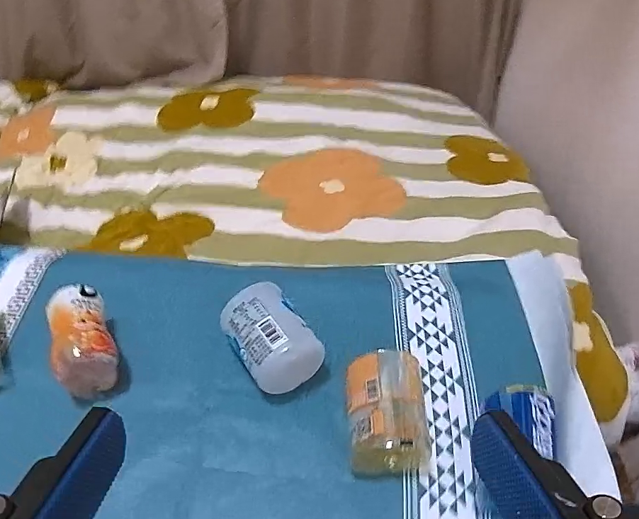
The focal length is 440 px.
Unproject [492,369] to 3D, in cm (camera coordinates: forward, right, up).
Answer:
(37.7, 16.3, -10.1)

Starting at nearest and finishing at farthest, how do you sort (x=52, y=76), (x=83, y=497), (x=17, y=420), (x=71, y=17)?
(x=83, y=497) < (x=17, y=420) < (x=71, y=17) < (x=52, y=76)

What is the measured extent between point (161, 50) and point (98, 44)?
0.239 metres

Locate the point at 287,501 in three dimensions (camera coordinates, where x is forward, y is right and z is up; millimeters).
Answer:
(286, -22, -179)

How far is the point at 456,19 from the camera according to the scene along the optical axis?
126.9 cm

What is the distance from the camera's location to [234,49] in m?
1.326

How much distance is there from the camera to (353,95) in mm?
1163

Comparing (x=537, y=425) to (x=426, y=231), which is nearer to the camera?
(x=537, y=425)

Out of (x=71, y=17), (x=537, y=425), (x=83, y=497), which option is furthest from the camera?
(x=71, y=17)

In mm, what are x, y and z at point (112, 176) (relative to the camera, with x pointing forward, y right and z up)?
(912, -474, 199)

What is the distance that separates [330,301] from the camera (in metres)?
0.428

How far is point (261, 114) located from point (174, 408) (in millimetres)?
880

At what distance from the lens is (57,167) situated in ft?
3.088

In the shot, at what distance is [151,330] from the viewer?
0.391m

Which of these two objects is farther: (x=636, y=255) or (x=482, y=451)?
(x=636, y=255)

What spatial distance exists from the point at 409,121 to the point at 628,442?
3.093 feet

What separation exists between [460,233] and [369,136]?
379 mm

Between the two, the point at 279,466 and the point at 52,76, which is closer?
the point at 279,466

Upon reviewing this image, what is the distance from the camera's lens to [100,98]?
1133 mm

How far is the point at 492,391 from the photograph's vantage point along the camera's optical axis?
0.361 meters

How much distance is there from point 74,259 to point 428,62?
1.342 metres

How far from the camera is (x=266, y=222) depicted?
0.801m

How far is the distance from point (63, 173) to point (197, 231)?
46.0 centimetres
